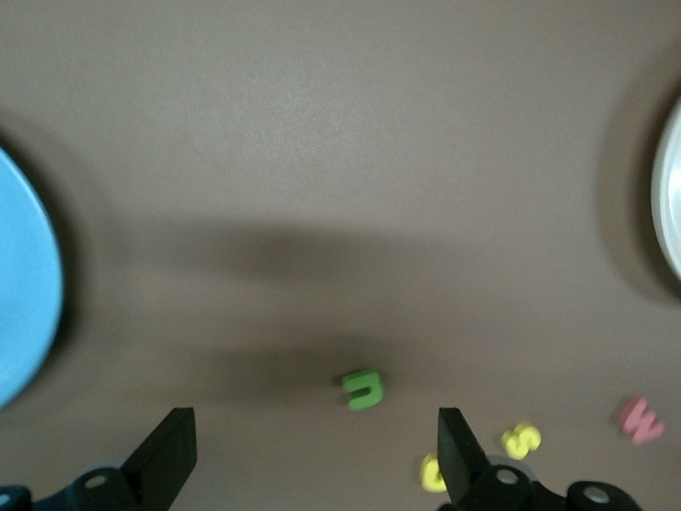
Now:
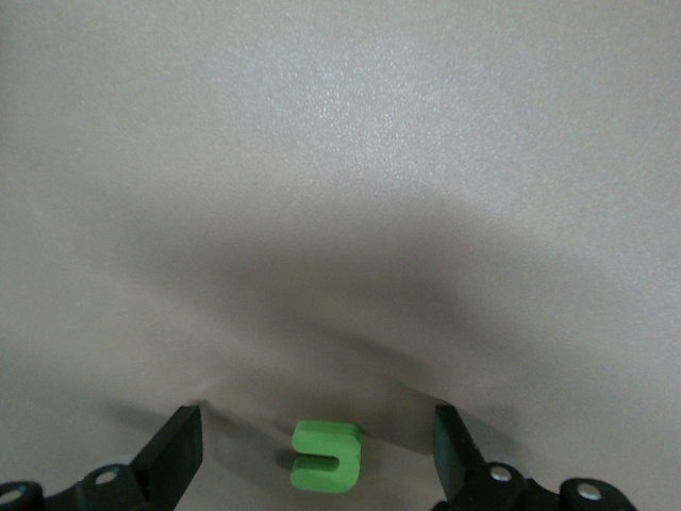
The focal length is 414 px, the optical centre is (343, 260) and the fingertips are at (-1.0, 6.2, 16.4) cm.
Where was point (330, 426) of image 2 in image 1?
[362, 373]
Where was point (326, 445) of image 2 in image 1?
[362, 382]
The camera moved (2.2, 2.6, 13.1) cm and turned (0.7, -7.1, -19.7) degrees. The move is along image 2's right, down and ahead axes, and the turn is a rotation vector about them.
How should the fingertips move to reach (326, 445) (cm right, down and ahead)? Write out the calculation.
Same point in image 1: (362, 382)
Lens distortion: small
With the camera's turn undone = (362, 382) rotated by (-0.7, 7.1, 19.7) degrees = (369, 396)
Parallax in y = 396 - 445 = -49 px
Pixels from centre = 396 - 260 = 136 px
Depth = (focal length × move down - pixels from centre × move ahead) / parallax = (414 × 2.6 - 136 × 13.1) / (-49) = (1076.4 - 1781.6) / (-49) = -705.2 / (-49) = 14.4 cm
Right of the camera = (x - centre x) × depth / focal length = (326 - 343) × 14.4 / 414 = -0.6 cm
Down from the camera = (y - centre y) × depth / focal length = (445 - 260) × 14.4 / 414 = 6.4 cm
From the fingertips = (right, down, depth) - fingertips = (-0.6, 6.4, 14.4) - (-1.0, 6.2, 16.4) = (0.4, 0.2, -2.0) cm
Between the fingers? yes
